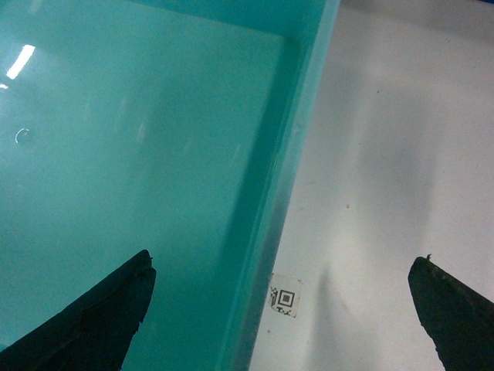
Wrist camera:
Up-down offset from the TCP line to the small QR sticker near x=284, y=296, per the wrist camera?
57 mm down
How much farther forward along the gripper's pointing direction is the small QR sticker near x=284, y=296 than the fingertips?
approx. 36 mm
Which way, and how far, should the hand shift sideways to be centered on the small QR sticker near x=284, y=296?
7 mm right
